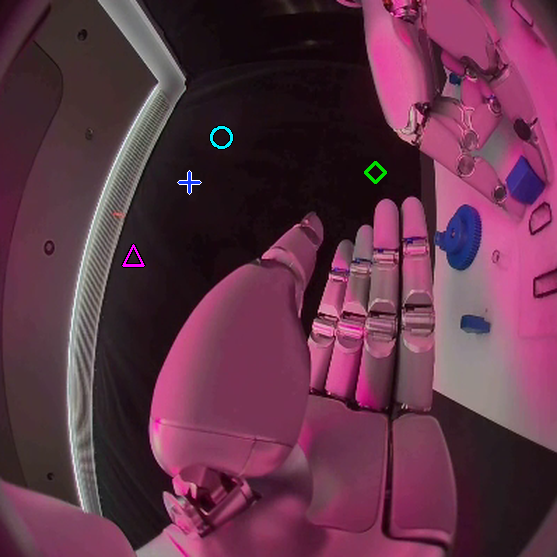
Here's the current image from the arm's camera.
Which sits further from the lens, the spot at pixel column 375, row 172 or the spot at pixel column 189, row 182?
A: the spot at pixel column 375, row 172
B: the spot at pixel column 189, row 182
B
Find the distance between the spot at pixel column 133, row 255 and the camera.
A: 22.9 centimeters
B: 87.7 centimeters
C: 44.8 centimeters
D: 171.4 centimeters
B
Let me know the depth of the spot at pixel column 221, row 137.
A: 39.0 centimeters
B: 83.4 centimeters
B
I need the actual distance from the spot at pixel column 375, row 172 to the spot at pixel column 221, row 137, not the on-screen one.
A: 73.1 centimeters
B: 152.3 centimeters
A
